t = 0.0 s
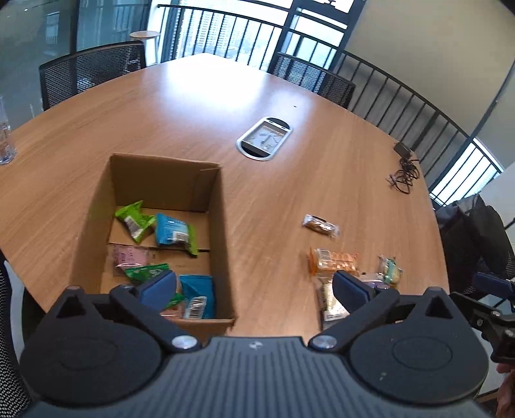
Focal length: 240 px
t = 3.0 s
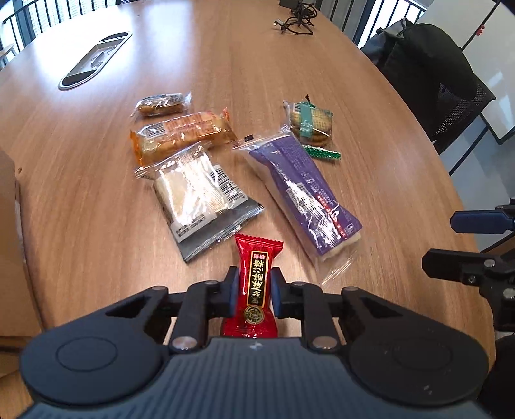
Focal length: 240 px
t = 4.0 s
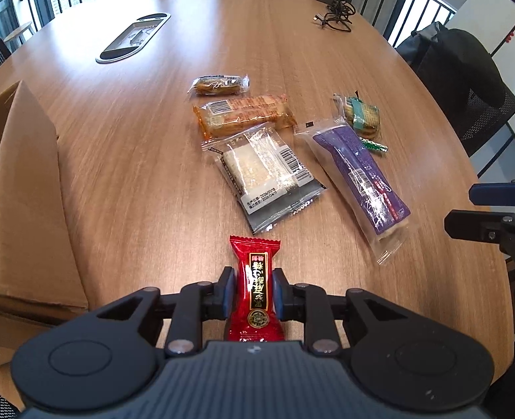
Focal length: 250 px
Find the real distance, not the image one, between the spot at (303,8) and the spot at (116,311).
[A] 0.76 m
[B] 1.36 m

A

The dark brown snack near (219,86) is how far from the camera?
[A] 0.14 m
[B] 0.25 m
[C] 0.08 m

B

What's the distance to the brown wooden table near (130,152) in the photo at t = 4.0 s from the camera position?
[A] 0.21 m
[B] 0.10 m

A

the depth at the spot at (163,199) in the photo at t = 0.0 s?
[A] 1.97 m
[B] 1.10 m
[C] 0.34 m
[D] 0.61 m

C

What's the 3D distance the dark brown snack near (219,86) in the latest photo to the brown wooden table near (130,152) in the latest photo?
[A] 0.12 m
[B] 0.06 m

A

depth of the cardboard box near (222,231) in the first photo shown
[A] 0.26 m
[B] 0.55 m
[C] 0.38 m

A

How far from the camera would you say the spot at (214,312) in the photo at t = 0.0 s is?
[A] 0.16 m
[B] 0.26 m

B

